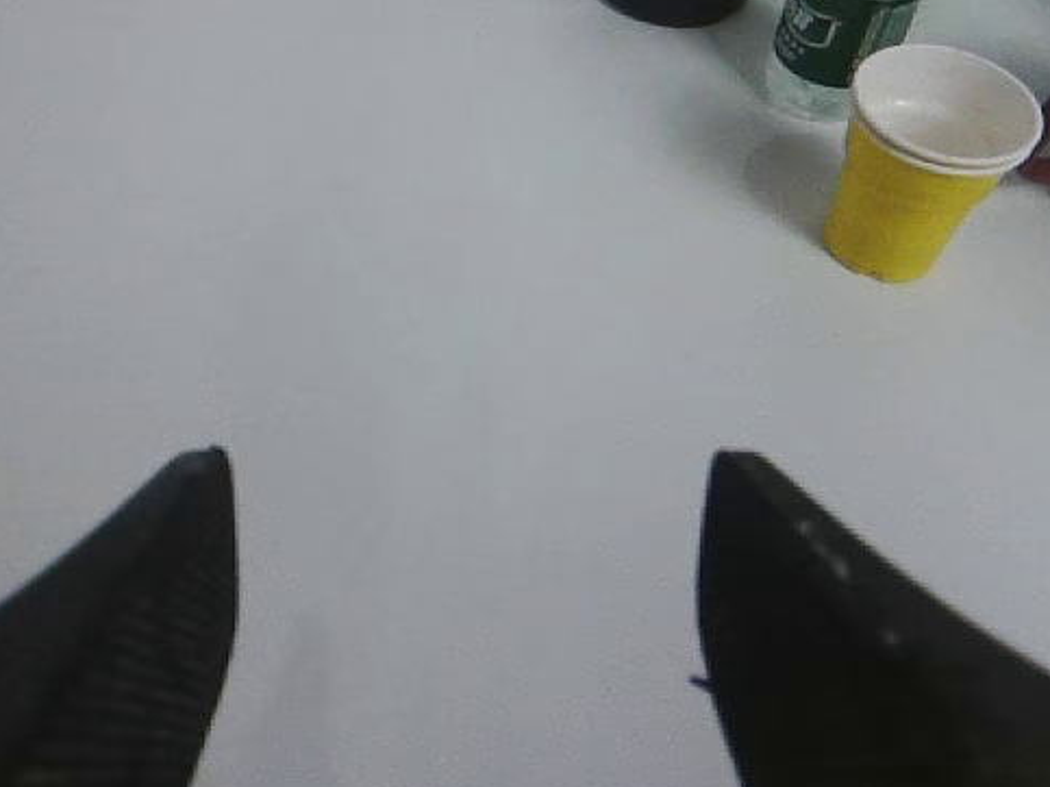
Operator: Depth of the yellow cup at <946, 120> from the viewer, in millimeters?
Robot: approximately 456 mm
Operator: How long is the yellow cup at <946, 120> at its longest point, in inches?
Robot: approximately 3.8 in
